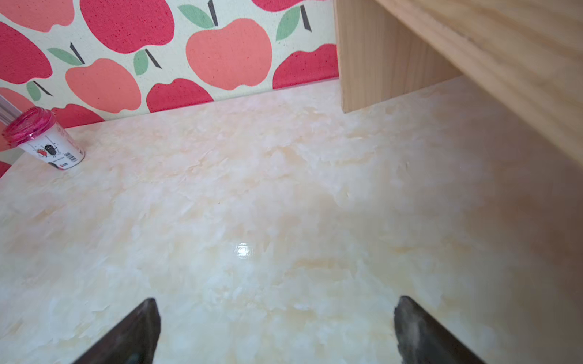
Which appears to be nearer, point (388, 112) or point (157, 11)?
point (388, 112)

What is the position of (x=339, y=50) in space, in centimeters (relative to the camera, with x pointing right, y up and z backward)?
(6.6, 17.3, -34.3)

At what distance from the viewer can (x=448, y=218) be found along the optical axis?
294 millimetres

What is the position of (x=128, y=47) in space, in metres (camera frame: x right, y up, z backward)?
(-0.348, 0.267, -0.488)

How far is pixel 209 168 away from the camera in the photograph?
422mm

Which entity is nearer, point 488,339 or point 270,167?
point 488,339

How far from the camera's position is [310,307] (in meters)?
0.270

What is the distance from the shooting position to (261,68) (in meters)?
0.517

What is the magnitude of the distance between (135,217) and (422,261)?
41.6cm

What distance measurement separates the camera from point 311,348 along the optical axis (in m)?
0.249

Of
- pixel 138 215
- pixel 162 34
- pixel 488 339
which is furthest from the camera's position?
pixel 162 34

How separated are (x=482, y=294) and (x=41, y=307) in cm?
54.9

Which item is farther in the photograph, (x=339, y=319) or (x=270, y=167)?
(x=270, y=167)

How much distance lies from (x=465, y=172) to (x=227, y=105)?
1.415ft

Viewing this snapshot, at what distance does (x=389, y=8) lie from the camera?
17.6cm

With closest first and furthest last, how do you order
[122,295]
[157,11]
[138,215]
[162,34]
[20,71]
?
[122,295] → [138,215] → [157,11] → [162,34] → [20,71]

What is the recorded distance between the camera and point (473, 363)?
71mm

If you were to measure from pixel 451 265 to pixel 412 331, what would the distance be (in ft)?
0.693

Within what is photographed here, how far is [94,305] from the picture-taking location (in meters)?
0.319

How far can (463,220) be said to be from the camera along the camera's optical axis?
291mm

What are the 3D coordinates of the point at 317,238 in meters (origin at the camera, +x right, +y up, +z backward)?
(0.031, -0.064, -0.311)

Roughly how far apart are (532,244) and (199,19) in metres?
0.572

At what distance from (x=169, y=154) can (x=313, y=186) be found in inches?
11.91
